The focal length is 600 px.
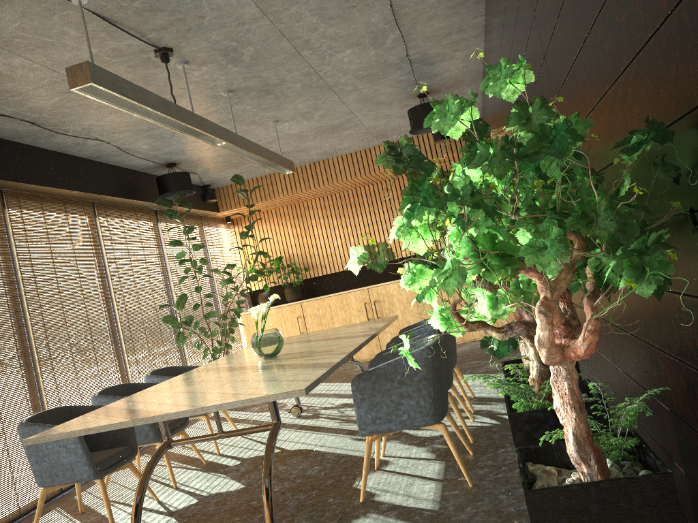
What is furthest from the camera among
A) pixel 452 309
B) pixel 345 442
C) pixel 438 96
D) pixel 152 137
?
pixel 438 96

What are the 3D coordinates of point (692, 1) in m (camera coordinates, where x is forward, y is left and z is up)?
(1.21, -0.69, 0.52)

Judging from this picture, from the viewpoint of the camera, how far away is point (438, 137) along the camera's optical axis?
914 centimetres

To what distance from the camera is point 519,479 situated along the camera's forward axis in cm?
379

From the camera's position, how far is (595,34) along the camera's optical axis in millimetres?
1969

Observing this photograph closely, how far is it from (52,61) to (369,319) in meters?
6.99

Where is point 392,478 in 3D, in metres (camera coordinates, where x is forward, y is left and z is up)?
(4.32, -0.31, -1.55)

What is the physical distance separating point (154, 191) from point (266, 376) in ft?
16.9

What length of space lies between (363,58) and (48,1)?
2922mm

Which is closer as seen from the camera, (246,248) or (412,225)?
(412,225)

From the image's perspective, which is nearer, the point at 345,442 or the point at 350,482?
the point at 350,482

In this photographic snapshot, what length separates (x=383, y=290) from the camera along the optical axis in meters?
10.4

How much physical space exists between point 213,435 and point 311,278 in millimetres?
7398

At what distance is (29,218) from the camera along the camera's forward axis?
247 inches

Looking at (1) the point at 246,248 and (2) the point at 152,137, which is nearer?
(2) the point at 152,137

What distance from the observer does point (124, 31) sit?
165 inches

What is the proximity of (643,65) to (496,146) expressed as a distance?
567 millimetres

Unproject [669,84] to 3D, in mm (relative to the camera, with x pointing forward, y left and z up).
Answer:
(1433, -759, 421)

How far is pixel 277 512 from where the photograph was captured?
4.14 meters

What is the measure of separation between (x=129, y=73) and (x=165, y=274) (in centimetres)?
425

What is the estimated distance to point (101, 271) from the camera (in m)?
7.27

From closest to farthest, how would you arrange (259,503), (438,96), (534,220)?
1. (534,220)
2. (259,503)
3. (438,96)

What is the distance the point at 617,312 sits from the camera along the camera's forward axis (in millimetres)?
2607
